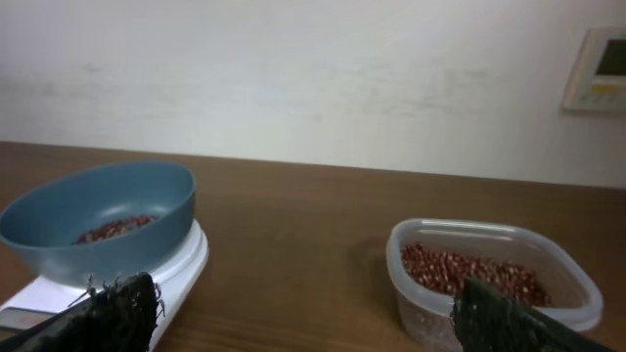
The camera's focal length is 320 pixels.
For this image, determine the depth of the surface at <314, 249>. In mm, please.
About 405 millimetres from the camera.
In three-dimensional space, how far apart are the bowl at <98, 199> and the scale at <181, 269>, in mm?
Around 142 millimetres, point to point.
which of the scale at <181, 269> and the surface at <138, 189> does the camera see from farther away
The farther one is the surface at <138, 189>.
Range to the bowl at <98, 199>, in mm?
That's 372 millimetres.
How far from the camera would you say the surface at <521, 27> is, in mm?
It's roughly 490 millimetres from the lens.
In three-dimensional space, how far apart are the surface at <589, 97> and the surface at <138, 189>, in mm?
About 685 millimetres, straight-line.
